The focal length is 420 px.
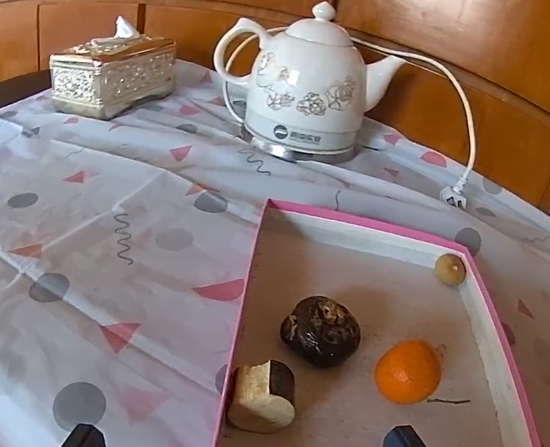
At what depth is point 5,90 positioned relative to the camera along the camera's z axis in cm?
64.3

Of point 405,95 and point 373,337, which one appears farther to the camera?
point 405,95

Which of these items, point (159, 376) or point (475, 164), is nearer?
point (159, 376)

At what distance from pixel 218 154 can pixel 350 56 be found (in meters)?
0.197

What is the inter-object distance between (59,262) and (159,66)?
41.6 centimetres

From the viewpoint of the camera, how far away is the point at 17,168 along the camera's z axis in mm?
399

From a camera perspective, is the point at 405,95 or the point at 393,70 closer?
the point at 393,70

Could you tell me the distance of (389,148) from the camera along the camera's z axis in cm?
57.2

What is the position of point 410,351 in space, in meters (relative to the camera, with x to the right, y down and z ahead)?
(0.077, 0.069, 0.215)

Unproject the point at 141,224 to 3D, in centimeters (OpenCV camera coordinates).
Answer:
(-11.2, -0.2, 34.0)

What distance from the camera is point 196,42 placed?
2.282 feet

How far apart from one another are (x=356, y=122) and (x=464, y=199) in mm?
160

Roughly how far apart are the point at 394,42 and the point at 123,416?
1.854 ft

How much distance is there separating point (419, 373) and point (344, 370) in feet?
0.167

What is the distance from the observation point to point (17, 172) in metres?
0.392

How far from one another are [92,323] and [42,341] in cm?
3.4

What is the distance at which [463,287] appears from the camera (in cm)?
33.3

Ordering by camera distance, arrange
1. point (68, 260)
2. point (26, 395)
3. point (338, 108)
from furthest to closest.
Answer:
point (338, 108), point (68, 260), point (26, 395)

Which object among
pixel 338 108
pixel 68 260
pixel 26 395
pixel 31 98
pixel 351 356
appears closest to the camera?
pixel 26 395

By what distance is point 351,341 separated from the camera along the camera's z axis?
23.7 cm

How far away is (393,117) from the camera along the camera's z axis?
1.927ft

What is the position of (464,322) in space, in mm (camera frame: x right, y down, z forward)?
(154, 73, 305)

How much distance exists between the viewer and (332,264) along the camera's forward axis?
0.330 meters
